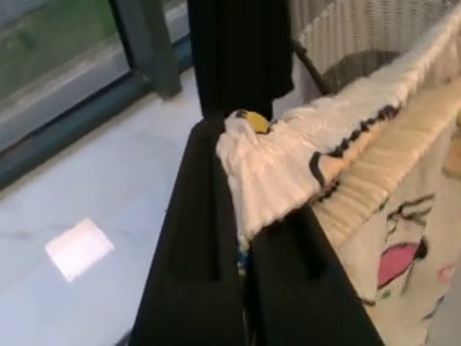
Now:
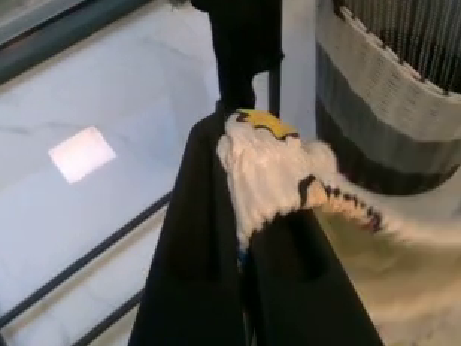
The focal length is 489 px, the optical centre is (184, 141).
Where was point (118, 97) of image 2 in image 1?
[113, 189]
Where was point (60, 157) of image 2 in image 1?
[57, 252]
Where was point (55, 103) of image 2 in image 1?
[50, 200]
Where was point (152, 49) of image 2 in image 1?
[143, 139]
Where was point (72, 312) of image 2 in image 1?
out of view
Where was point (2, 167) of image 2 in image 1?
out of view
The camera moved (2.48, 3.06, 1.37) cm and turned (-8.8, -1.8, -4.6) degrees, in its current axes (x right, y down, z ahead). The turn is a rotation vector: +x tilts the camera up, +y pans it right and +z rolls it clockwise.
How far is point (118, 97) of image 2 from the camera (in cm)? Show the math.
Same point in image 1: (113, 189)
Lens distortion: small
With the camera's turn undone = (113, 189) rotated by (8.8, 1.8, 4.6) degrees = (128, 109)
Disparity in y = 109 - 97 = 12 px
Pixels from centre = 109 - 141 = -32 px
Depth = (focal length * move down - pixels from centre * move ahead) / disparity = (489 * 3.06 - (-32) * 1.37) / 12 = (1496.34 - (-43.84)) / 12 = 1540.18 / 12 = 128.3 cm
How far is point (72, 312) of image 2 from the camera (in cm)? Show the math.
Same point in image 1: out of view, so can't triangulate
Depth ≈ 96.8 cm
